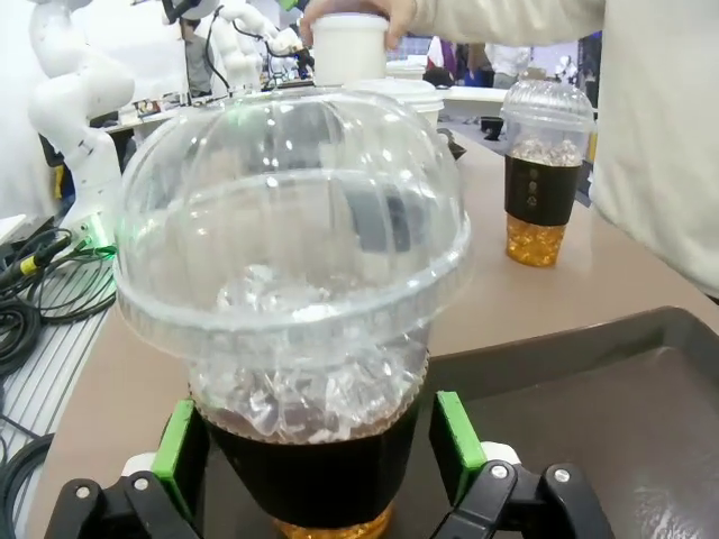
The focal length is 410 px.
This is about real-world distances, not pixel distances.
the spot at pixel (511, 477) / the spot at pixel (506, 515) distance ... 1.1 cm.
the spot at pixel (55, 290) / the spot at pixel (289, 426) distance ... 81.3 cm.
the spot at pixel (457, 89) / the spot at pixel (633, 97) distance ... 190.4 cm.
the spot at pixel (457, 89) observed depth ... 211.3 cm.
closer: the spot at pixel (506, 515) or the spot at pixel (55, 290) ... The spot at pixel (506, 515).
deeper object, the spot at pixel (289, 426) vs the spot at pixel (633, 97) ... The spot at pixel (633, 97).
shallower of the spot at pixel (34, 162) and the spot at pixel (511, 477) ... The spot at pixel (511, 477).
